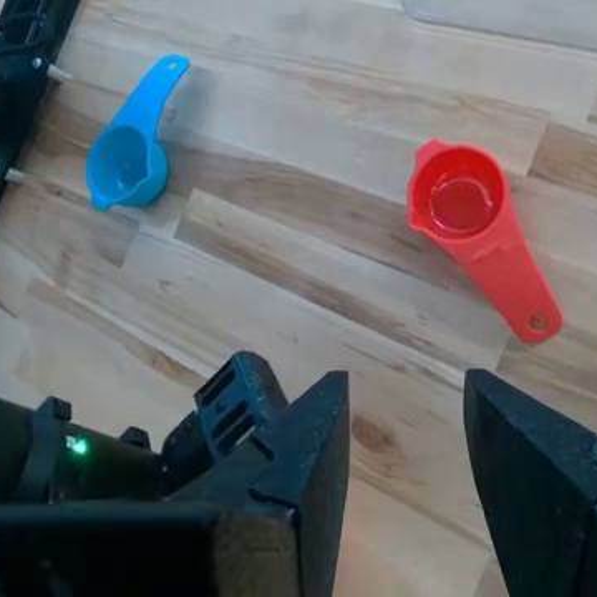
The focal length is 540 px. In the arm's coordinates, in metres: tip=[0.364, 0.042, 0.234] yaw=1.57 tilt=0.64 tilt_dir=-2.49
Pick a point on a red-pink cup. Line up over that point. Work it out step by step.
Red-pink cup: at (460, 198)
Spot straight below the gripper: (543, 377)
Offset right in the picture ≈ -0.045 m
Offset up in the picture ≈ 0.115 m
Picture right, in the arm's axes = (cos(yaw), sin(yaw)) = (cos(1.57), sin(1.57)) = (0.001, 1.000)
Picture up, in the arm's axes = (-sin(yaw), cos(yaw)) = (-1.000, 0.001)
Move = offset right · picture right + offset up · picture up = -0.045 · (0.001, 1.000) + 0.115 · (-1.000, 0.001) = (-0.115, -0.045) m
New position = tip + move = (0.364, 0.042) + (-0.115, -0.045) = (0.249, -0.003) m
Length of the move = √((-0.115)² + (-0.045)²) = 0.123 m
Lined up already (within 0.02 m)? 0.123 ≥ 0.02, so no
